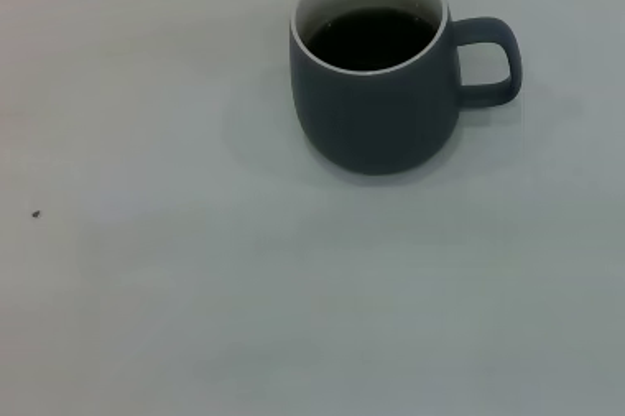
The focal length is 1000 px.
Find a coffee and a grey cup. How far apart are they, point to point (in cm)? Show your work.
Coffee: at (367, 40), depth ~ 55.3 cm
Grey cup: at (380, 120), depth ~ 52.6 cm
Difference across the image ~ 4.9 cm
Depth difference = 55.3 - 52.6 = 2.7 cm
Total distance = sqrt(difference across the image**2 + depth difference**2) = sqrt(4.9**2 + 2.7**2) = 5.6 cm
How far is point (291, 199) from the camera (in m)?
0.571
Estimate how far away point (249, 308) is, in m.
0.536
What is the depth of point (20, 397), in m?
0.512
